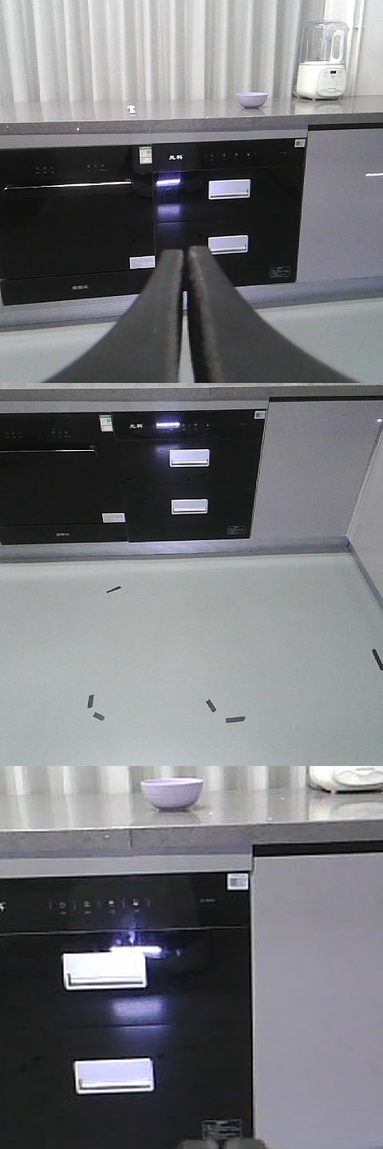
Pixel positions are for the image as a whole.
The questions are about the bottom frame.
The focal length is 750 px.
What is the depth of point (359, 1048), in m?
1.566
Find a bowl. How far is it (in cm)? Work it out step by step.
Pixel: (174, 792)
Edges: (144, 795), (200, 795)
Size in the image = 200 - 144 = 56 px
Real size ~ 12.0 cm
Depth = focal length * real size / size in the image = 750 * 12.0 / 56 = 160.7 cm
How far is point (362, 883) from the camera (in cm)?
142.7
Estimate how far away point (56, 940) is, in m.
1.446
